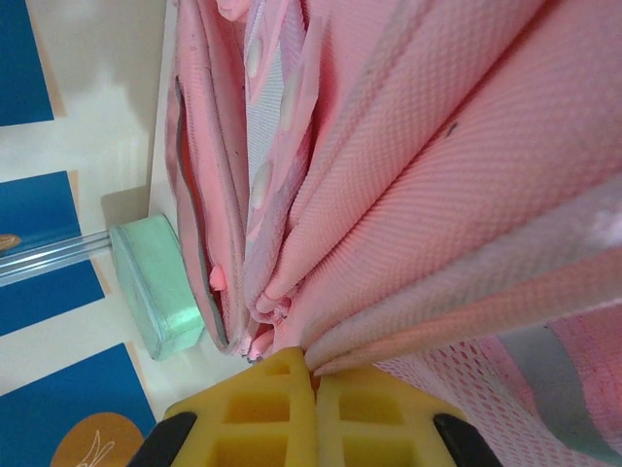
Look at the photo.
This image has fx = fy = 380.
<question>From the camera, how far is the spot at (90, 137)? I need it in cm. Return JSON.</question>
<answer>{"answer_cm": 60.1}</answer>
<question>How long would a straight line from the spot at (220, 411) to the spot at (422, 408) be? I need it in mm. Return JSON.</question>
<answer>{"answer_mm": 35}</answer>
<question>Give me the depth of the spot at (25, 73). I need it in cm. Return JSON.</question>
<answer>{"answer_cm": 45.7}</answer>
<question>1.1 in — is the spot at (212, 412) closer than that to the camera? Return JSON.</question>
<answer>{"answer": false}</answer>
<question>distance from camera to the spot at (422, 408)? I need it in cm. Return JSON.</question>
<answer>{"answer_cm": 6.5}</answer>
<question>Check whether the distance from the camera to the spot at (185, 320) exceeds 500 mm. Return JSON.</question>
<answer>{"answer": true}</answer>
